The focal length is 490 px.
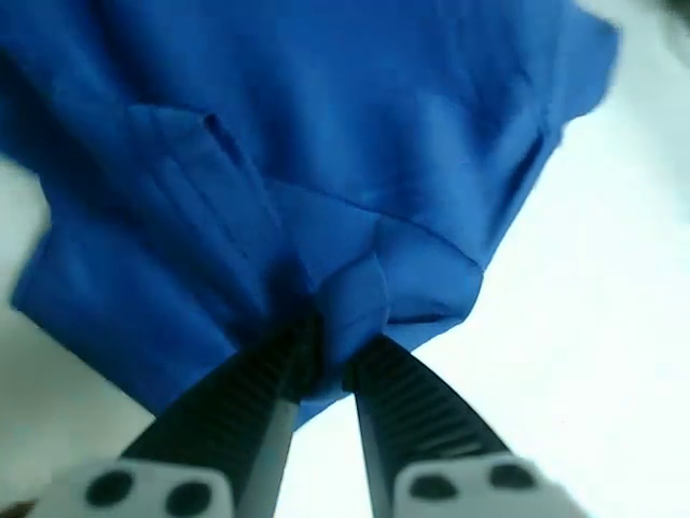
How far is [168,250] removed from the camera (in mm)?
165

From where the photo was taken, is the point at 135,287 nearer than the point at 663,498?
Yes

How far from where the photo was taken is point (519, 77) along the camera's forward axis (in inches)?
6.85

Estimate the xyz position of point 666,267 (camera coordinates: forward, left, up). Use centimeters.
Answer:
(20.4, -13.6, -0.6)

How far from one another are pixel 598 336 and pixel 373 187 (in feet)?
0.380

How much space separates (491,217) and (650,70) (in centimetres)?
8.7

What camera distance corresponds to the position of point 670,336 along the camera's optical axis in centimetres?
20.9

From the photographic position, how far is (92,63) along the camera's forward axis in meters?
0.154

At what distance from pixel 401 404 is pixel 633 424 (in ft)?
0.557

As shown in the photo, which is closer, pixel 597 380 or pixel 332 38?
pixel 332 38

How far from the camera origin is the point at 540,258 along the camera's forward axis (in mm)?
197

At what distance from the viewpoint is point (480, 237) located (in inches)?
7.14

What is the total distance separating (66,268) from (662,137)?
0.227 meters

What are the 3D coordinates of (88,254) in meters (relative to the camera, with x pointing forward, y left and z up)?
(0.164, 0.083, -0.001)

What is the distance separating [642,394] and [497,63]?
153 mm

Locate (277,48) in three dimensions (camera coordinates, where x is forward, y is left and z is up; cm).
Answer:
(16.2, 2.0, 6.7)

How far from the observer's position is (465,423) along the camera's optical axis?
9.2cm

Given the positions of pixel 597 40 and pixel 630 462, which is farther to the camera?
pixel 630 462

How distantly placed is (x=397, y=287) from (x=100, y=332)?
104 mm

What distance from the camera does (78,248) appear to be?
6.42 inches

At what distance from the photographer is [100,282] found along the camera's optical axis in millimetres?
165
